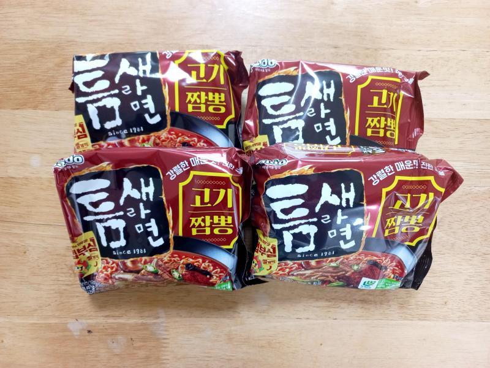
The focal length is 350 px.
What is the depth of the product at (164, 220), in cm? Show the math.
Edges: (60, 202), (251, 202)
Physical size ≈ 15.8 cm
Size in pixels = 251 − 60 = 191 px
Depth = focal length × physical size / size in pixels = 350 × 15.8 / 191 = 29.0 cm
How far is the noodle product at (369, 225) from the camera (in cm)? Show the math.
Edges: (253, 183), (462, 183)
Physical size ≈ 16.9 cm
Size in pixels = 462 − 253 = 209 px
Depth = focal length × physical size / size in pixels = 350 × 16.9 / 209 = 28.3 cm
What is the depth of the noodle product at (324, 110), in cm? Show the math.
Edges: (245, 107), (424, 114)
Physical size ≈ 15.8 cm
Size in pixels = √((424 − 245)² + (114 − 107)²) = 179 px
Depth = focal length × physical size / size in pixels = 350 × 15.8 / 179 = 30.9 cm
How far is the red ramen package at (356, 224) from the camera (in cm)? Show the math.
Edges: (252, 183), (462, 183)
Physical size ≈ 16.9 cm
Size in pixels = 462 − 252 = 210 px
Depth = focal length × physical size / size in pixels = 350 × 16.9 / 210 = 28.2 cm
